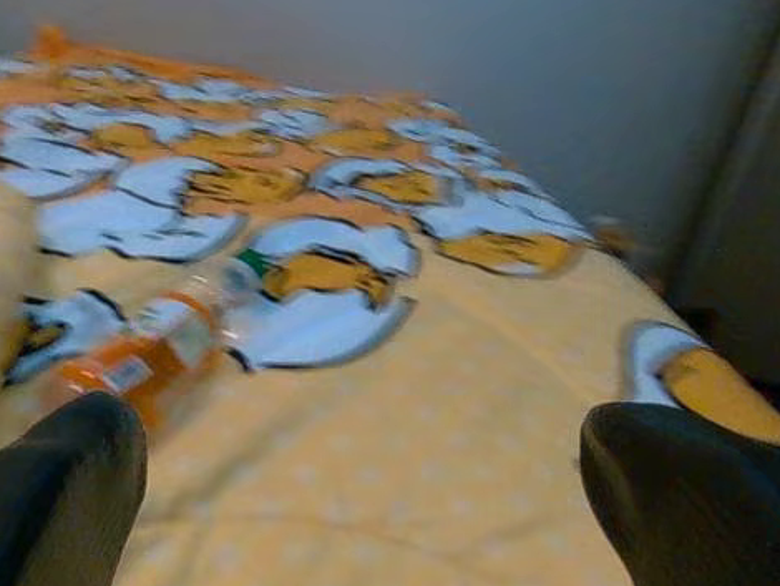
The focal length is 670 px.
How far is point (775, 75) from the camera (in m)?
1.204
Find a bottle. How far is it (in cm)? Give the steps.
Pixel: (166, 352)
Endpoints: (136, 317), (195, 399)
Span in the image = √((195 - 136)² + (399 - 317)²) = 101 px
Real span ≈ 5.6 cm
Depth = focal length · real span / span in the image = 670 · 5.6 / 101 = 37.1 cm
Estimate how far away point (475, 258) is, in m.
0.568
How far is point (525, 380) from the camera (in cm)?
41.5
